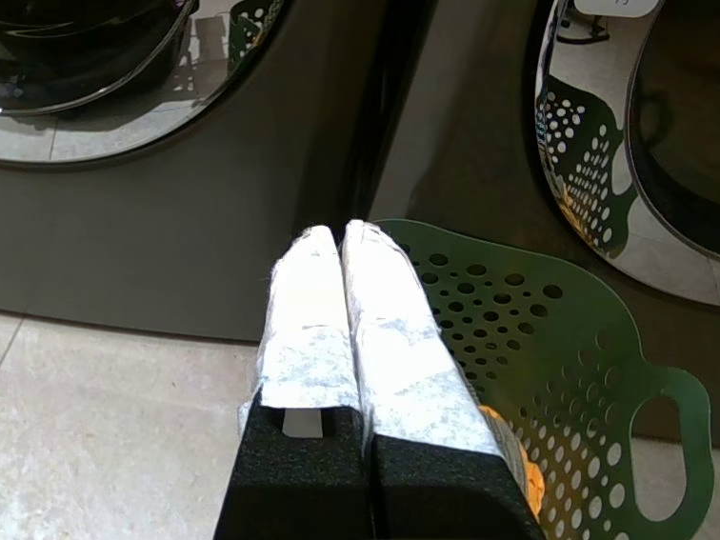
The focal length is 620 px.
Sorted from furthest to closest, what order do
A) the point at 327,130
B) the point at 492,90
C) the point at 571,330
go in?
the point at 571,330 > the point at 327,130 > the point at 492,90

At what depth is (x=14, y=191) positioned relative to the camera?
61.1 centimetres

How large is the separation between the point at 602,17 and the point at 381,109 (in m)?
0.195

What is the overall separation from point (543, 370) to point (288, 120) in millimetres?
383

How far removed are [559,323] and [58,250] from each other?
55.4cm

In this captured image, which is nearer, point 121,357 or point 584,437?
point 584,437

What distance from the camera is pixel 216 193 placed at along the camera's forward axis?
61.2 centimetres

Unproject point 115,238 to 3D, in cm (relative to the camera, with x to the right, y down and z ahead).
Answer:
(-27.1, -3.6, 66.5)

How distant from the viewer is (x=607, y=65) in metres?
0.456

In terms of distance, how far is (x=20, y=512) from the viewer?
0.646 m

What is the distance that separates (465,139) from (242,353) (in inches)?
17.75

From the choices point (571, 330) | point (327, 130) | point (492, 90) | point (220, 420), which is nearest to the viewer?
point (492, 90)

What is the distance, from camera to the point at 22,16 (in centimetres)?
47.3

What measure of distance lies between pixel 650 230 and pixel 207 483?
53.7cm

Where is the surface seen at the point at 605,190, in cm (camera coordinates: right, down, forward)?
(20.3, -6.7, 54.0)

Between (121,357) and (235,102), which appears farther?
(121,357)

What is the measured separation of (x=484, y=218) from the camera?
590 millimetres

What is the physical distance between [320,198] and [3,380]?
0.472 meters

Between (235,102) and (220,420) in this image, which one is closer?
(235,102)

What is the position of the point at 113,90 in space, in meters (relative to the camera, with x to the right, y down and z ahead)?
(-0.211, -0.155, 0.511)

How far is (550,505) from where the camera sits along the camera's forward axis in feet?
2.034

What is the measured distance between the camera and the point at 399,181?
1.927ft

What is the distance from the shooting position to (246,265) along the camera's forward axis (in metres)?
0.702
